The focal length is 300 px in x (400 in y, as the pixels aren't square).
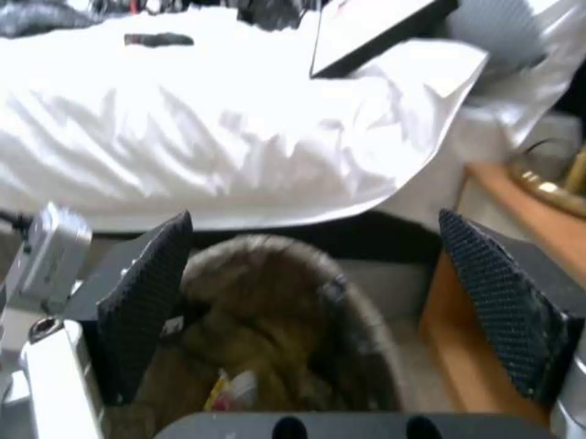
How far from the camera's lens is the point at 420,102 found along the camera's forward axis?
581 mm

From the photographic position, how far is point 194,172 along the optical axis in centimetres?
62.5

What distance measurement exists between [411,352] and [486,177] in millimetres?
416

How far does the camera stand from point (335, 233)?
731 mm

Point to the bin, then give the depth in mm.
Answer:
(268, 258), 240 mm

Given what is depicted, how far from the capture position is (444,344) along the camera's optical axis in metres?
0.78

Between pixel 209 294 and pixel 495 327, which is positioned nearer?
pixel 495 327

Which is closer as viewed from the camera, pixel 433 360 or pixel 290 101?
pixel 290 101

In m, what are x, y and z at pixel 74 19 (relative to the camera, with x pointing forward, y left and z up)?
(0.932, 0.697, 0.473)

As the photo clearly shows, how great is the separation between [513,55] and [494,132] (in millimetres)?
119

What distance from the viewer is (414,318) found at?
889 millimetres

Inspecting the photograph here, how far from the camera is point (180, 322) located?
271 millimetres

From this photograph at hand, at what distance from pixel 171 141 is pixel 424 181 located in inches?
22.17

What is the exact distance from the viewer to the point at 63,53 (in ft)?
2.33

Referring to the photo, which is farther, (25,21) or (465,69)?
(25,21)

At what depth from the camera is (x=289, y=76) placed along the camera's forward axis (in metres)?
0.64

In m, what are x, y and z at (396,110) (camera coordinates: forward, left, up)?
(0.604, -0.208, 0.166)

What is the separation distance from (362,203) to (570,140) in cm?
51.4
